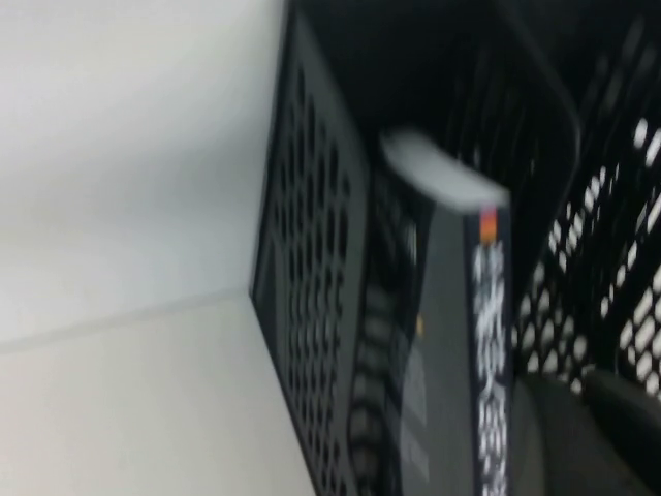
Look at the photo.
| camera-to-spot at (186, 250) distance (cm) | 44.6 |
| estimated 3D distance, the spot at (217, 153) to the spot at (52, 309) (cm) | 18.8 |
| distance the spot at (125, 364) to the spot at (186, 250) (cm) | 9.3 |
| farther from camera (the spot at (89, 125) vs the spot at (217, 153)) | spot at (217, 153) |
| distance from camera to the spot at (125, 364) (cm) | 44.9 |
| farther from lens, the spot at (52, 309) or the spot at (74, 96) | spot at (52, 309) |
